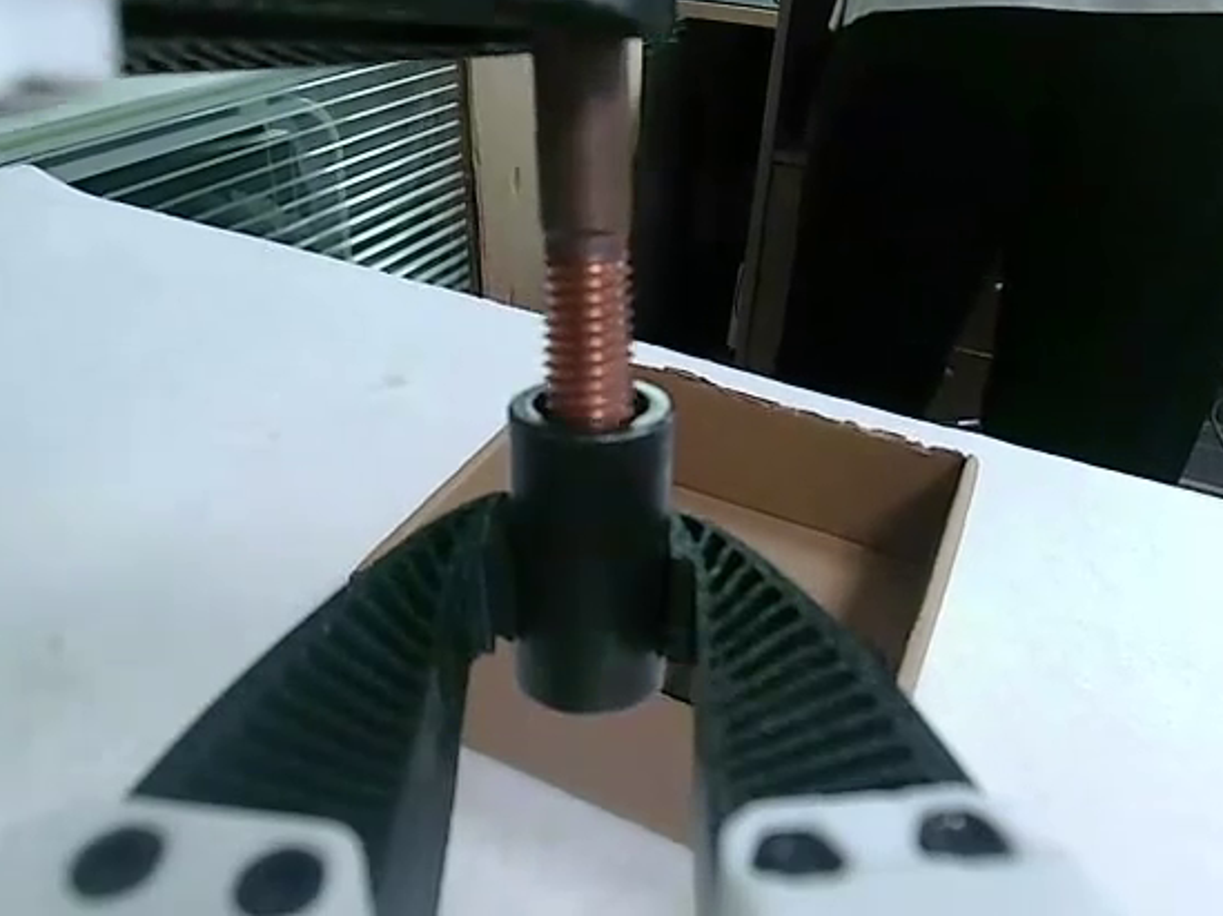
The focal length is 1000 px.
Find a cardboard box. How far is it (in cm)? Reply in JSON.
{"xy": [852, 509], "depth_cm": 38.0}
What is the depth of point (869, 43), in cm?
73.2
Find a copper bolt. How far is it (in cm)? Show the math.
Pixel: (584, 96)
Edge pixels: (545, 235), (630, 232)
Apparent size = sqrt((630 - 545)^2 + (235 - 232)^2) = 85 px
True size: about 1.0 cm
Depth = focal length * true size / apparent size = 1000 * 1.0 / 85 = 11.8 cm
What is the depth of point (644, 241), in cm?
151.4
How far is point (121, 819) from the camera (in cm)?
7.6
